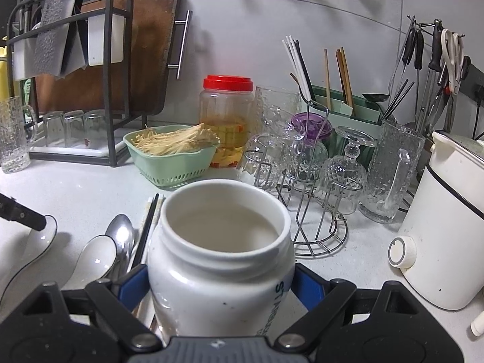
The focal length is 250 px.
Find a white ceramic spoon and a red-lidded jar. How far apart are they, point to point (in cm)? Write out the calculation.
White ceramic spoon: pixel (97, 258), depth: about 22.1 cm
Red-lidded jar: pixel (227, 97), depth: about 39.9 cm
Gap across the image: about 27.2 cm
Depth gap = 39.9 - 22.1 = 17.8 cm
Total distance = sqrt(gap across the image^2 + depth gap^2) = sqrt(27.2^2 + 17.8^2) = 32.5 cm
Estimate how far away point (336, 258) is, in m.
0.277
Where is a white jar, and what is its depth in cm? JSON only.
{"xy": [221, 259], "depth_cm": 8.7}
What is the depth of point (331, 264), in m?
0.269
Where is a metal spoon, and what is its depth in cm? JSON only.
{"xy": [120, 228], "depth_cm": 26.0}
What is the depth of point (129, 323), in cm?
6.3
